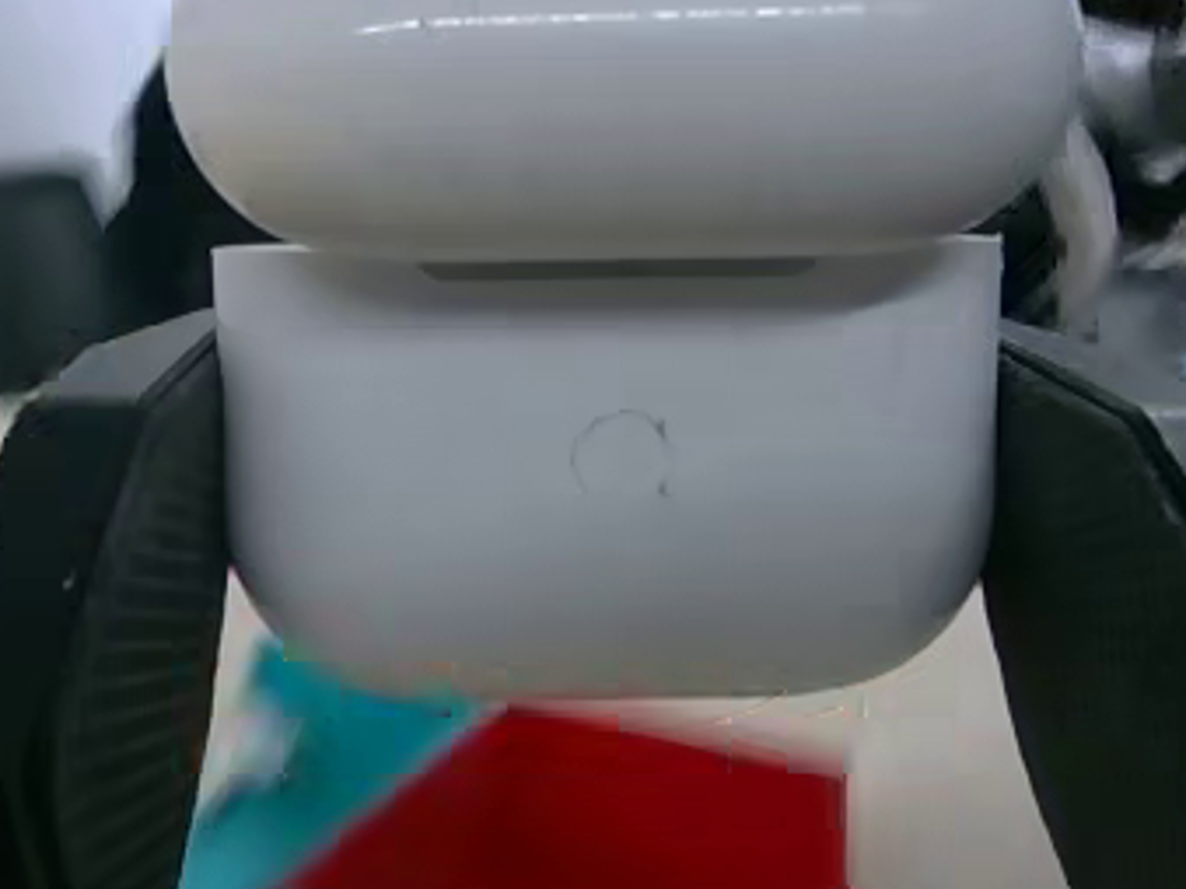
What's your best estimate of how long the white case is (mm)? Just the number. -> 49
Camera distance of the white case (mm)? Just the number. -> 86
